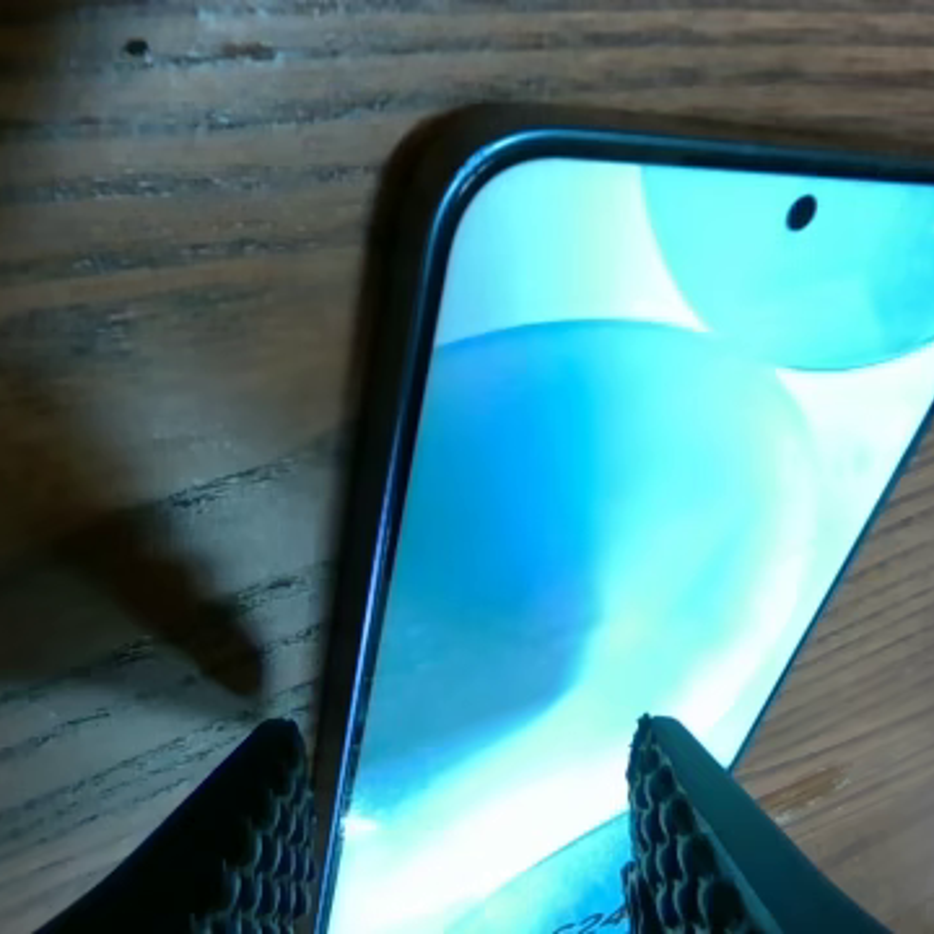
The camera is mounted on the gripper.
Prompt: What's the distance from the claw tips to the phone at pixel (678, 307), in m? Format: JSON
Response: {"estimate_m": 0.06}

